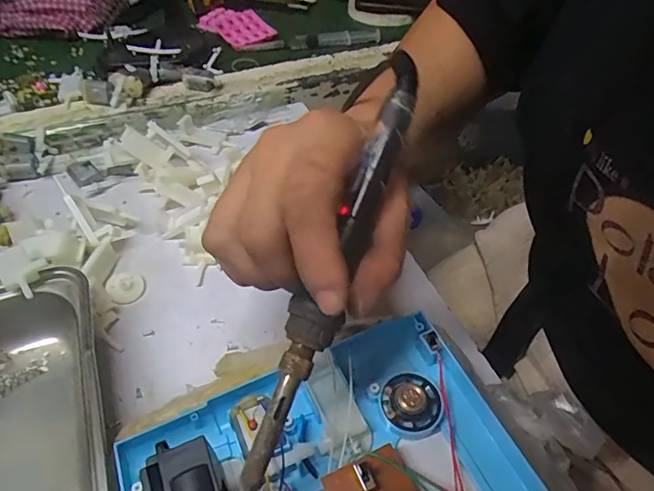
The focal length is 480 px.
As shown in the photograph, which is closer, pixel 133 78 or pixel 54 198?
pixel 54 198

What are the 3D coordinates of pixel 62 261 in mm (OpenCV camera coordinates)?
(-169, 10, 306)

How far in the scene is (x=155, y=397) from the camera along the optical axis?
0.27 m

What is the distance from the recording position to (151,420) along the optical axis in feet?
0.75

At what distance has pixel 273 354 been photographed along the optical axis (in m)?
0.25

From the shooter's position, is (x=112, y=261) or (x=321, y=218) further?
(x=112, y=261)

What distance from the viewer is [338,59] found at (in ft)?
1.70

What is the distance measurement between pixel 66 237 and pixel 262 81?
0.26m

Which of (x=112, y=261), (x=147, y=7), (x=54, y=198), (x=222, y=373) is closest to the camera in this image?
(x=222, y=373)

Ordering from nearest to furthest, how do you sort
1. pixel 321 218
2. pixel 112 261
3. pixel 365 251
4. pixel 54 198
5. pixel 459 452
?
1. pixel 321 218
2. pixel 365 251
3. pixel 459 452
4. pixel 112 261
5. pixel 54 198

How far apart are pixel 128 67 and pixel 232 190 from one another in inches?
13.20

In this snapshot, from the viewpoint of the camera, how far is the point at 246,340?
301 millimetres

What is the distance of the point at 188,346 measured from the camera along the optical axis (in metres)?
0.30

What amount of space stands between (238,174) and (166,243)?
16.1cm

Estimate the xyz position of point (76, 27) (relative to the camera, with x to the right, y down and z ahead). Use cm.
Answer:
(-29.6, -25.8, 56.5)

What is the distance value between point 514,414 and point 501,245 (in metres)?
0.19

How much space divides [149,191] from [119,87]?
0.434 feet

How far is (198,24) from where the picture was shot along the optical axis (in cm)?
58.0

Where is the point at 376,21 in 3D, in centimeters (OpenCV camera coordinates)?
(6.3, -28.3, 60.3)

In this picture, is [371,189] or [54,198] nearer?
[371,189]

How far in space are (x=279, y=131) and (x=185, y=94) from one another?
0.966 feet

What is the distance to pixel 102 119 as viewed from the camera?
43.5 cm

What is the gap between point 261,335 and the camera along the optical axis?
30.5 cm
